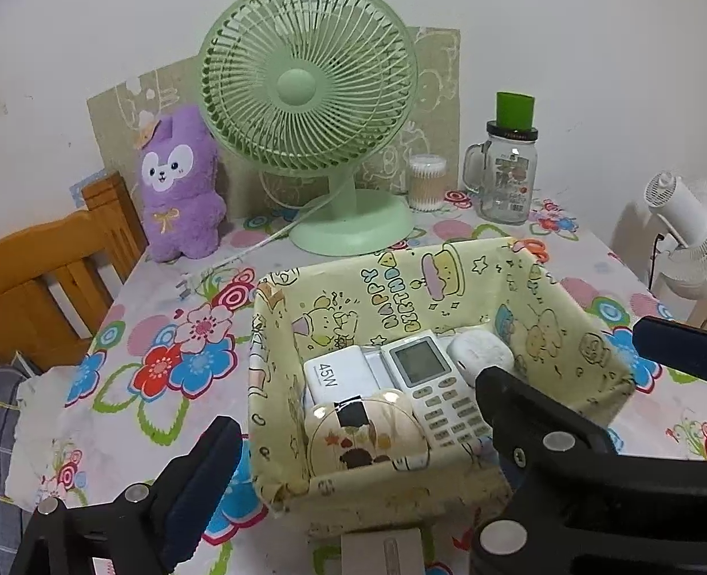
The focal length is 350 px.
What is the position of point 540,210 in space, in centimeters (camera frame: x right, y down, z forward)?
(29.9, -13.1, 50.3)

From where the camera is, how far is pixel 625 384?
0.14 metres

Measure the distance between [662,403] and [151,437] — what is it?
1.485ft

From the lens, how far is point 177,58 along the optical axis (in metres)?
0.40

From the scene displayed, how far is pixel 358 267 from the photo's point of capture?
24.0cm

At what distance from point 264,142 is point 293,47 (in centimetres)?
10.0

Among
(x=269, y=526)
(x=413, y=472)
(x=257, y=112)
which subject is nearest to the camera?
(x=413, y=472)

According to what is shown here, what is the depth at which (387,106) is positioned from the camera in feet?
1.00

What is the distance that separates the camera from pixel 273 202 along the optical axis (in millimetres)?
559

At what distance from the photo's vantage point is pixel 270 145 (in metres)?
0.32

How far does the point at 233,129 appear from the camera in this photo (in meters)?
0.32

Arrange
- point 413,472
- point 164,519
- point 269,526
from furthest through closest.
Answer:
1. point 269,526
2. point 413,472
3. point 164,519

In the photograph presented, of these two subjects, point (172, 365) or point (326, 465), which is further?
point (172, 365)

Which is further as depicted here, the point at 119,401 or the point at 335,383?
the point at 119,401

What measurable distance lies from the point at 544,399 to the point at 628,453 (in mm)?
215

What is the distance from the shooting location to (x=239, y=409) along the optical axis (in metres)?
0.27

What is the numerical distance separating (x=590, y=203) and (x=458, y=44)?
43.9 centimetres

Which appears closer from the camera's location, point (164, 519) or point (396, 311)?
point (164, 519)

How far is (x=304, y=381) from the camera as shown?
10.18 inches

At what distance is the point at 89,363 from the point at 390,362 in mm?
351

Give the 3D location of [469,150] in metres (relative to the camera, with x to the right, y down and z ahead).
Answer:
(0.184, -0.226, 0.520)

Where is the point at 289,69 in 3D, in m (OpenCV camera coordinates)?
(-0.057, -0.193, 0.264)

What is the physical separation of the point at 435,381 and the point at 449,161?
1.436ft
